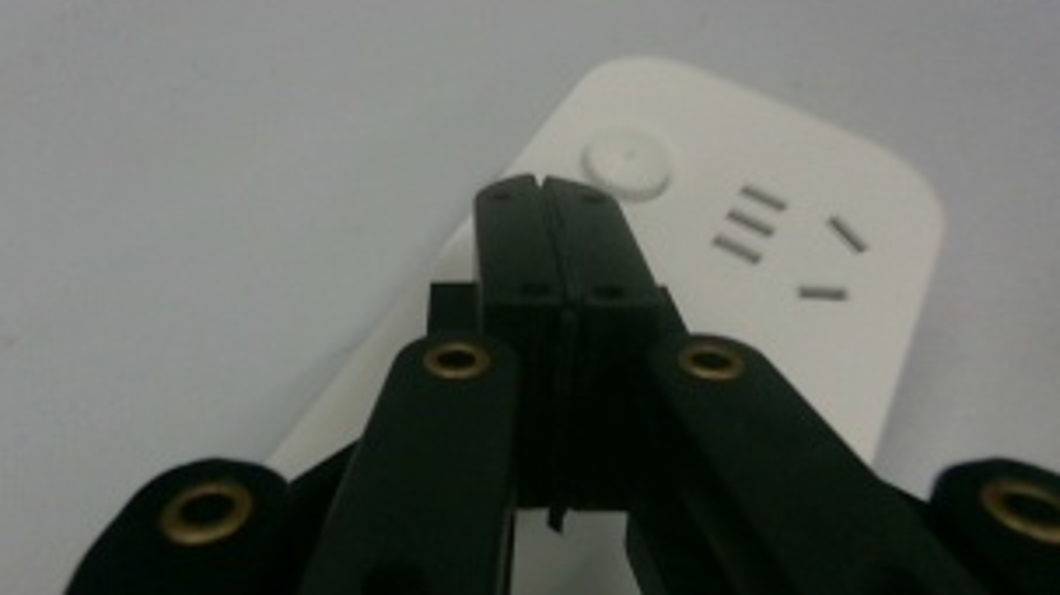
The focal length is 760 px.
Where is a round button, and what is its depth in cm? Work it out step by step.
Position in the image: (627, 162)
Edge pixels: (585, 166), (669, 166)
Apparent span = 669 - 585 = 84 px
Actual span ≈ 1.4 cm
Depth = focal length · actual span / apparent span = 760 · 1.4 / 84 = 12.7 cm
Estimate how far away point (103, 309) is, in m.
0.144
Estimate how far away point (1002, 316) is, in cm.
15.3
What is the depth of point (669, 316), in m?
0.084
